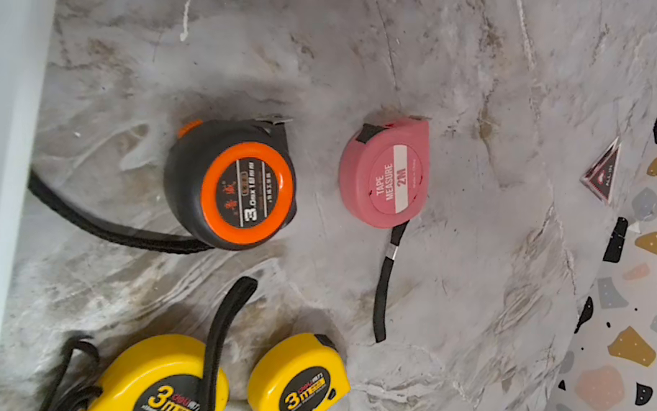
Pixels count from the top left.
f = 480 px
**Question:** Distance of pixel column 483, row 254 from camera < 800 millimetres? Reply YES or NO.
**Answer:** YES

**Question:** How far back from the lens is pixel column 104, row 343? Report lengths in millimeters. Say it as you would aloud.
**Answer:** two hundred fifty-five millimetres

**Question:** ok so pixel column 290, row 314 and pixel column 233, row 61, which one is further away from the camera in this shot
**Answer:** pixel column 290, row 314

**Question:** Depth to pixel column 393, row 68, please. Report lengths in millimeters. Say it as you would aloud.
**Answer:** two hundred ninety-four millimetres

